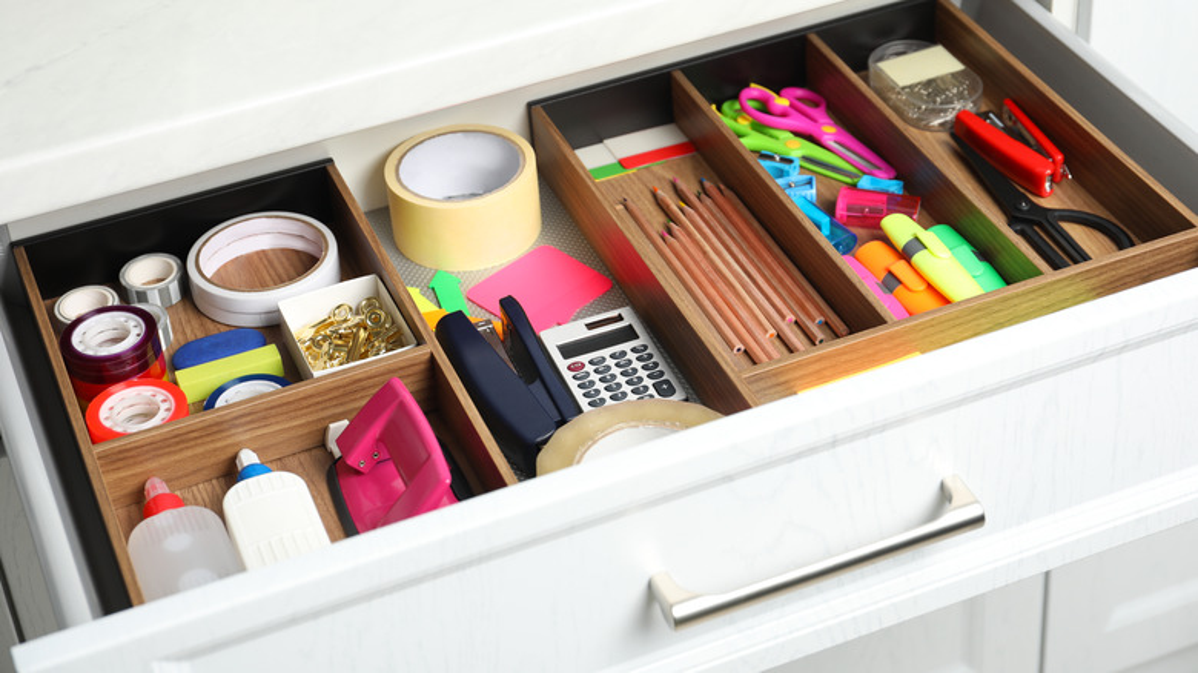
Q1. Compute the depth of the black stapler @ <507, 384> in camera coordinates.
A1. The range from the camera to the black stapler @ <507, 384> is 1.152 m.

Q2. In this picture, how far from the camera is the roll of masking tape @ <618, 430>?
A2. The roll of masking tape @ <618, 430> is at a depth of 1.137 m.

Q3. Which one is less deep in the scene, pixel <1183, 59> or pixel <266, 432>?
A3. Of pixel <1183, 59> and pixel <266, 432>, the camera is closer to pixel <266, 432>.

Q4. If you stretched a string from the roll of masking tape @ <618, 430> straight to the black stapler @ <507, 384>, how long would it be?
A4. distance from the roll of masking tape @ <618, 430> to the black stapler @ <507, 384> is roughly 0.070 m

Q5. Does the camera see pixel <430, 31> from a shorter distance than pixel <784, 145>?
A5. Yep

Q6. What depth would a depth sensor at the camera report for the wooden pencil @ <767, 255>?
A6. The distance from the camera to the wooden pencil @ <767, 255> is 1.258 m.

